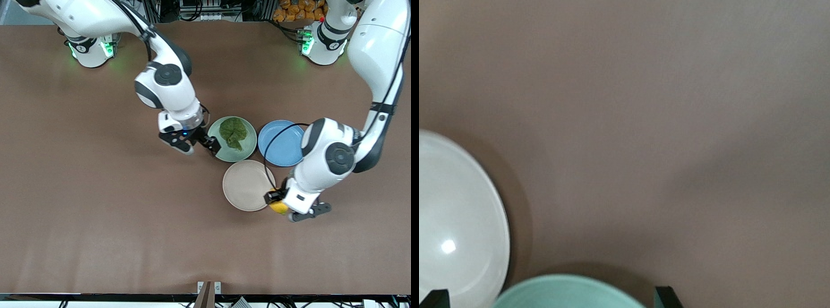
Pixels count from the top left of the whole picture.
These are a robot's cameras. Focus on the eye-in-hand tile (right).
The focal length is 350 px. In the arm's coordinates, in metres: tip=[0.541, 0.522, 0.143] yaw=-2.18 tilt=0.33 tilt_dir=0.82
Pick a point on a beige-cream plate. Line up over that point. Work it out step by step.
Beige-cream plate: at (423, 219)
Spot straight below the gripper: (615, 224)
Gap right in the image ≈ -0.196 m
Gap up in the image ≈ -0.006 m
Image right, in the arm's axes = (cos(yaw), sin(yaw)) = (cos(-2.18), sin(-2.18)) = (-0.572, -0.820)
Image up, in the arm's axes = (-sin(yaw), cos(yaw)) = (0.820, -0.572)
Move = gap right · image right + gap up · image up = -0.196 · (-0.572, -0.820) + (-0.006) · (0.820, -0.572) = (0.107, 0.164) m
Target = tip + move = (0.541, 0.522) + (0.107, 0.164) = (0.648, 0.686) m
Distance to move = √(0.107² + 0.164²) = 0.196 m
Lined up before moving (within 0.02 m)? 0.196 ≥ 0.02, so no
